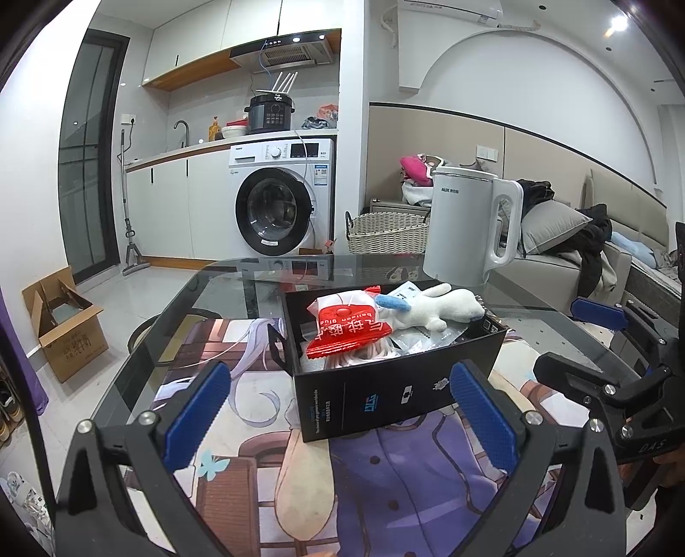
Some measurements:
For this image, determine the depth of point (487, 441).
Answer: 0.07 m
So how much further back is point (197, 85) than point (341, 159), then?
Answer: 0.36 m
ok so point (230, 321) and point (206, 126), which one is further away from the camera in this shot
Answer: Point (206, 126)
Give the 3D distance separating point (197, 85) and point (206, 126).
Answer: 0.50 m
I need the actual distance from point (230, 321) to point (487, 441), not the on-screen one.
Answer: 0.33 m
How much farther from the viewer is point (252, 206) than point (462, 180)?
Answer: 0.98 m
